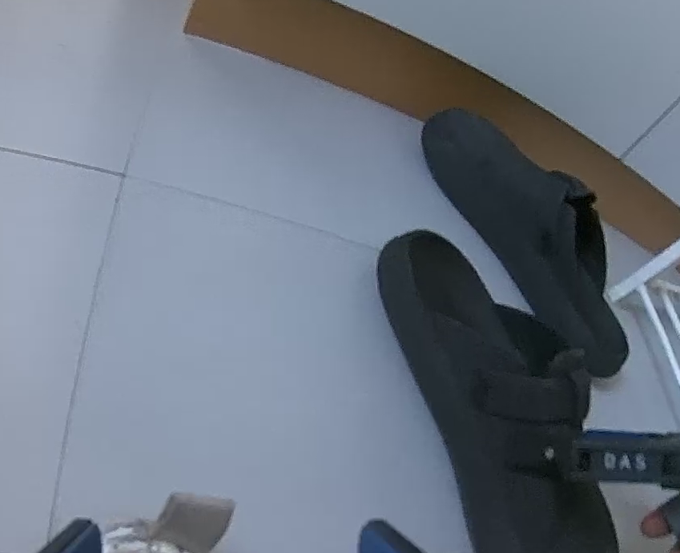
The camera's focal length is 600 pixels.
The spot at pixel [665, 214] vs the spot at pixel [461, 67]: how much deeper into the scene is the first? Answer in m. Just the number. 0.133
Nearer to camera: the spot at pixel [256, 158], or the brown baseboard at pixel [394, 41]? spot at pixel [256, 158]
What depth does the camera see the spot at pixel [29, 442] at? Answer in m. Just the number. 0.238
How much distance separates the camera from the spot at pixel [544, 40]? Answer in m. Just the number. 0.490
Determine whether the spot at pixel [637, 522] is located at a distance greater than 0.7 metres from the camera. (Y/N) N.
